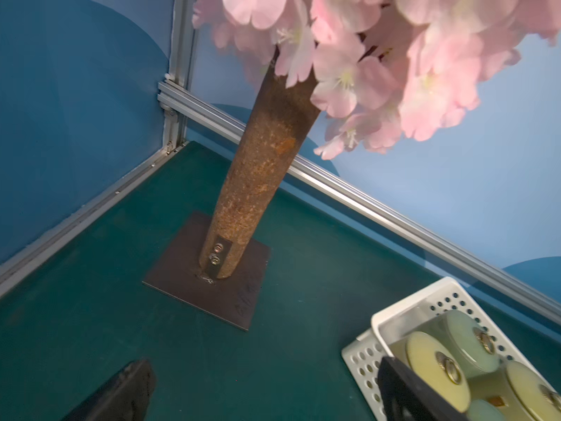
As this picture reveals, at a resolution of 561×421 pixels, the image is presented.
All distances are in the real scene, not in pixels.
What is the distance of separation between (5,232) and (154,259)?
153mm

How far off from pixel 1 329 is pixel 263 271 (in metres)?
0.272

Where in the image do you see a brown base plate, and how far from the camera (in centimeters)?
(207, 270), 29.0 centimeters

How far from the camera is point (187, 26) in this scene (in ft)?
1.271

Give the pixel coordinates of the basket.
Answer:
[407,306]

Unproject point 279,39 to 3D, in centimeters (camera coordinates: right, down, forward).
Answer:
(-0.1, -7.2, 11.3)

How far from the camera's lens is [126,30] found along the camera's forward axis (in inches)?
12.16

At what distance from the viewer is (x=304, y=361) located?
28.5 centimetres

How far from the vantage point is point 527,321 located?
56.3 centimetres

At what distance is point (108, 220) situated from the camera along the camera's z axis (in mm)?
298

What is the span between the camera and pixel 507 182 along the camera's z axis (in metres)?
0.448

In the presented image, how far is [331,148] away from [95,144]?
0.347 m

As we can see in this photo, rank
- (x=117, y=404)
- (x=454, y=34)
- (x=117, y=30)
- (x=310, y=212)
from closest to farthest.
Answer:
1. (x=117, y=404)
2. (x=454, y=34)
3. (x=117, y=30)
4. (x=310, y=212)

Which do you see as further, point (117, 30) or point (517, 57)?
point (117, 30)

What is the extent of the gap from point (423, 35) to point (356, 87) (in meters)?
0.029

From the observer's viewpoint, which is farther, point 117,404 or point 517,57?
point 517,57

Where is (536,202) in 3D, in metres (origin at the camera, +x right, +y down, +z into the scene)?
(0.458, -0.012, 0.455)

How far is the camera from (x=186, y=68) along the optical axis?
42.4cm

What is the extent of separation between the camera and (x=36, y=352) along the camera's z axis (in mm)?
186
